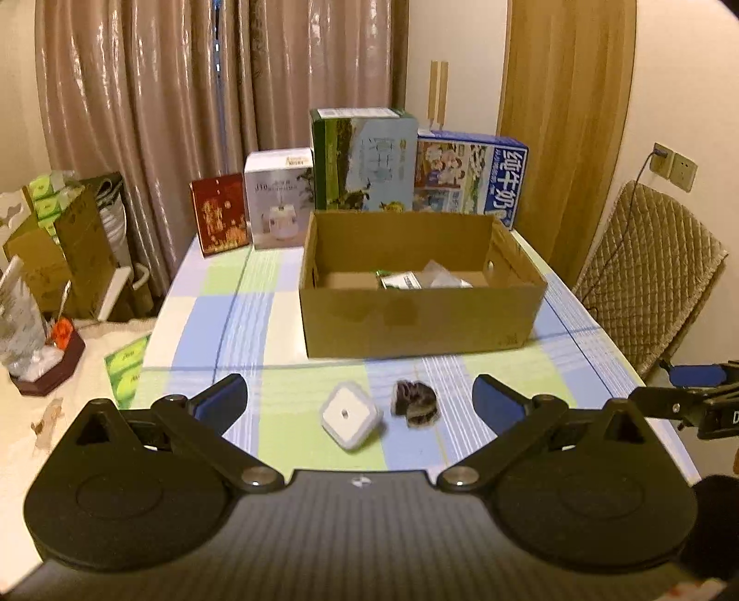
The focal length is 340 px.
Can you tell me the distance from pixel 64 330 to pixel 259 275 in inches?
28.72

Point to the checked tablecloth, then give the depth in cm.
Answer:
[258,295], 59.5 cm

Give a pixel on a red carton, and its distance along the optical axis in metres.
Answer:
(219, 213), 0.641 metres

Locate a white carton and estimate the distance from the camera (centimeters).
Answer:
(277, 199), 64.4 centimeters

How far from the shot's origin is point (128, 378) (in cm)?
62.6

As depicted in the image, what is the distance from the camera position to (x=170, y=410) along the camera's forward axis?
0.083 m

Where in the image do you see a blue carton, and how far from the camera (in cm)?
(470, 174), 71.2 cm

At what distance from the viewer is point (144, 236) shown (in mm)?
1479

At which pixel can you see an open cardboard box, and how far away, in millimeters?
(416, 318), 442 millimeters

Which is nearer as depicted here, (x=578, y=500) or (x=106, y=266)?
(x=578, y=500)

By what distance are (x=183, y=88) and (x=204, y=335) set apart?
1.270 meters

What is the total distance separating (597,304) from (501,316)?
2.472 feet

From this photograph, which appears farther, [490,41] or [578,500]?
[490,41]

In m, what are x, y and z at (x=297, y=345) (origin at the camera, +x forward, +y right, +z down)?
(0.506, -0.094, 0.078)

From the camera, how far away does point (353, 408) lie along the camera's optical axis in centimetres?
37.1

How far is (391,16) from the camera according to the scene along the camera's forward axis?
1123 mm

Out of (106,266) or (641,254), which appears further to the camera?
(106,266)

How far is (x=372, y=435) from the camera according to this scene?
391 mm

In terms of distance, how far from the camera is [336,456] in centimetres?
36.7

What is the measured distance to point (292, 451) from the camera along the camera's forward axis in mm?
369

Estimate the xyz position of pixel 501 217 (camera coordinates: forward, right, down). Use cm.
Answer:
(78.3, 34.4, -18.5)

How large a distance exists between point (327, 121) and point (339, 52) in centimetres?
99.4

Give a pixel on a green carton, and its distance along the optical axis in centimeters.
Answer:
(363, 160), 62.8 centimeters
